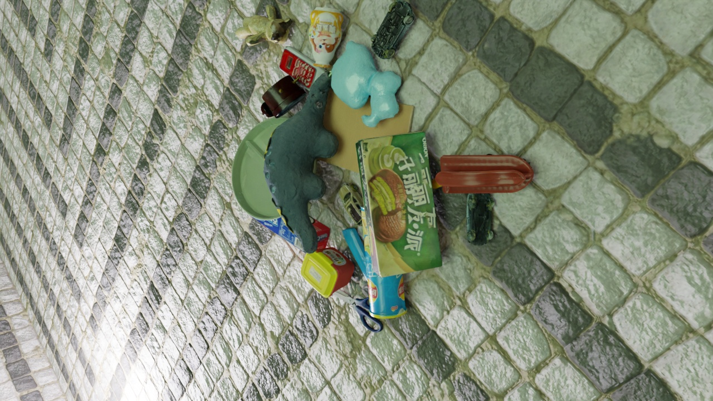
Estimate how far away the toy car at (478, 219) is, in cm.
83.8
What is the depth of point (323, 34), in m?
0.948
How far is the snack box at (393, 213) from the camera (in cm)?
88.7
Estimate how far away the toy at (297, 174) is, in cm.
100.5
